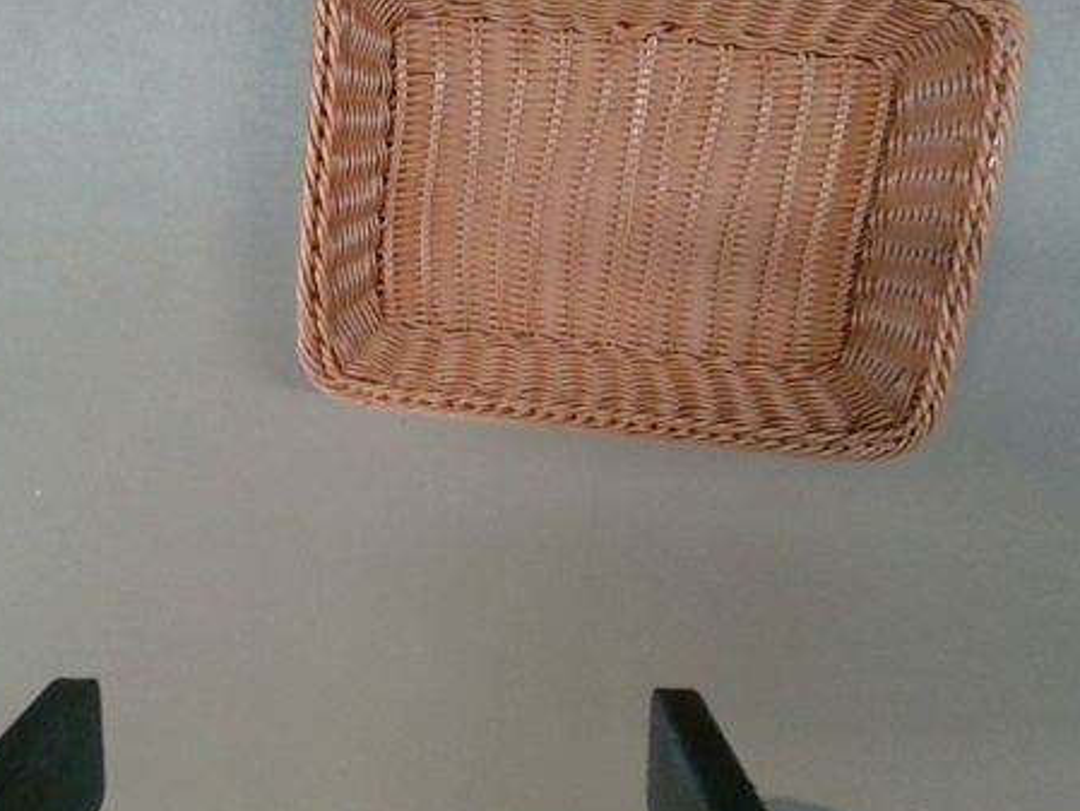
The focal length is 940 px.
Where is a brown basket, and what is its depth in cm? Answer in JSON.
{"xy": [638, 184], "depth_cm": 52.7}
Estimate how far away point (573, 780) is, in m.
0.622
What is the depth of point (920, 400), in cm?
49.0
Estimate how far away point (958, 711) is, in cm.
60.1
